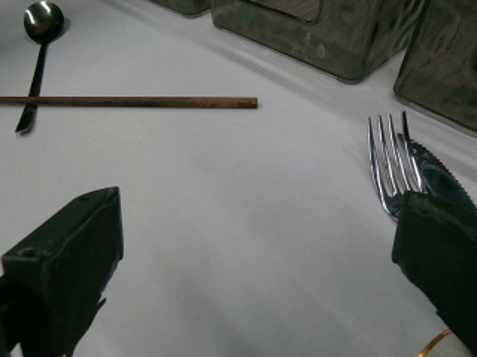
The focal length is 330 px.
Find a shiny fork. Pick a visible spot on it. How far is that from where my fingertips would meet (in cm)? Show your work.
Where the fingertips would meet: pixel (250, 197), depth ≈ 11.2 cm
Shiny fork: pixel (397, 179), depth ≈ 16.1 cm
Ahead = object depth - fingertip depth = 16.1 - 11.2 = 4.9 cm
Right of the fingertips ≈ 7.7 cm
Down from the fingertips ≈ -0.6 cm
Distance = sqrt(ahead^2 + right^2 + down^2) = sqrt(4.9^2 + 7.7^2 + (-0.6)^2) = 9.1 cm
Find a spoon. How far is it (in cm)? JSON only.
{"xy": [43, 20], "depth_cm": 30.2}
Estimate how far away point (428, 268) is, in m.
0.079
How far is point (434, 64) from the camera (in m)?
0.171
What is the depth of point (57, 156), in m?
0.200
